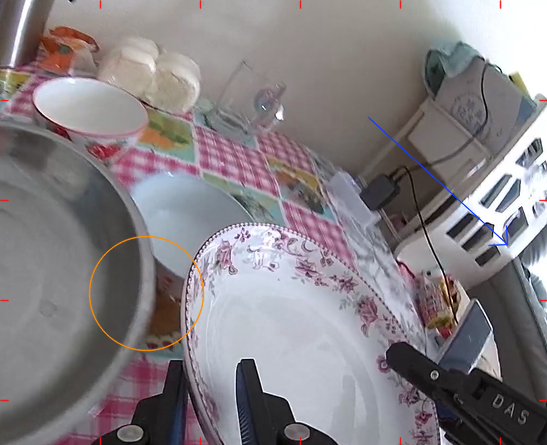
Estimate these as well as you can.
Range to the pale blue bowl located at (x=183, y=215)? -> About 10.8 in.
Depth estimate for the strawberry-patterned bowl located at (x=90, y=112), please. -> About 11.9 in.
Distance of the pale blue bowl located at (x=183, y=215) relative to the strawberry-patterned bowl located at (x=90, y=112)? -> About 6.4 in.
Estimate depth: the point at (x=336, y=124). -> About 29.1 in.
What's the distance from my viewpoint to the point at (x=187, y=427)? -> About 7.1 in.
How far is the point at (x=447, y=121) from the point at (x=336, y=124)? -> About 10.1 in.
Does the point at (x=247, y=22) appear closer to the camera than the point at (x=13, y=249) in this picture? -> No.
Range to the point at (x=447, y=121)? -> About 25.3 in.
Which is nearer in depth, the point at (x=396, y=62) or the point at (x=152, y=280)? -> The point at (x=152, y=280).
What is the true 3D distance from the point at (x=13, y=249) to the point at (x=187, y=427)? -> About 6.4 in.
